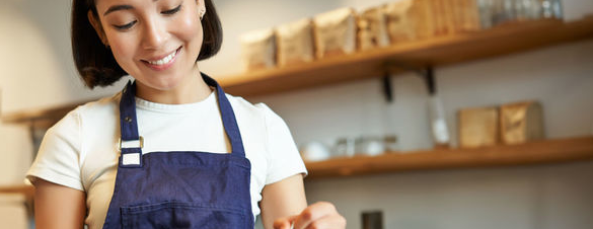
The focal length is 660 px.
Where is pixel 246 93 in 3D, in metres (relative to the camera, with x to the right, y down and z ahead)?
(-0.26, -0.11, 3.44)

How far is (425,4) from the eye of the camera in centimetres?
267

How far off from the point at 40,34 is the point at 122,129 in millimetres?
3826

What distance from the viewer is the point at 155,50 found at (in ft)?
3.34

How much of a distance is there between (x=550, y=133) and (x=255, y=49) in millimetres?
1379

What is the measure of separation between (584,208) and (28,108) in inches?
142

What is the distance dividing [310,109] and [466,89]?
0.83 meters

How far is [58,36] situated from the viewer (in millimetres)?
4447

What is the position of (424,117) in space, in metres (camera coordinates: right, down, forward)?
(0.57, 0.01, 2.94)

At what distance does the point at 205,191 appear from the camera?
1102 millimetres

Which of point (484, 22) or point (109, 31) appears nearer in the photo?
point (109, 31)

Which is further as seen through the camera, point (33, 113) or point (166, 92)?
point (33, 113)

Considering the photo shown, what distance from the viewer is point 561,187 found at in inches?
103

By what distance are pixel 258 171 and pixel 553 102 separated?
1.84 metres

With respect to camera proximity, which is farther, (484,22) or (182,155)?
(484,22)

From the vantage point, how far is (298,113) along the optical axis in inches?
133

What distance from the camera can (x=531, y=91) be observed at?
2.66 metres

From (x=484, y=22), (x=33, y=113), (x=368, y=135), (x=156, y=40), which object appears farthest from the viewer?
(x=33, y=113)

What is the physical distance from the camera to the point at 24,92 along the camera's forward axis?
4.61m

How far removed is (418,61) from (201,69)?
1424mm

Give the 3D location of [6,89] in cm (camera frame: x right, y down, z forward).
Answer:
(-209, -18, 471)

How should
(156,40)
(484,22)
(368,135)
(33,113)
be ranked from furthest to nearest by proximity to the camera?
(33,113), (368,135), (484,22), (156,40)

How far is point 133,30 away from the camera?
1.02 meters
